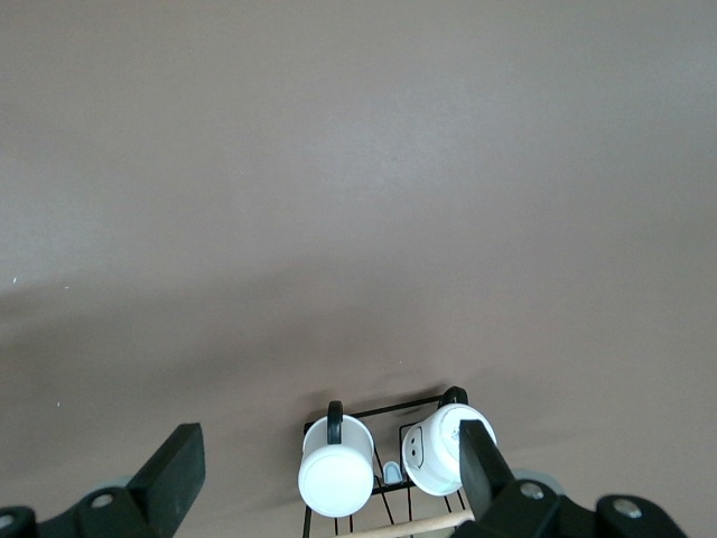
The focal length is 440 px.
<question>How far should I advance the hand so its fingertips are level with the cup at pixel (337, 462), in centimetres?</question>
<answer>30.2 centimetres</answer>
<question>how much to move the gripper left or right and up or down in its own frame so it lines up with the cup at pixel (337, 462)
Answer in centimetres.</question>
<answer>1.3 centimetres left; 19.2 centimetres down</answer>
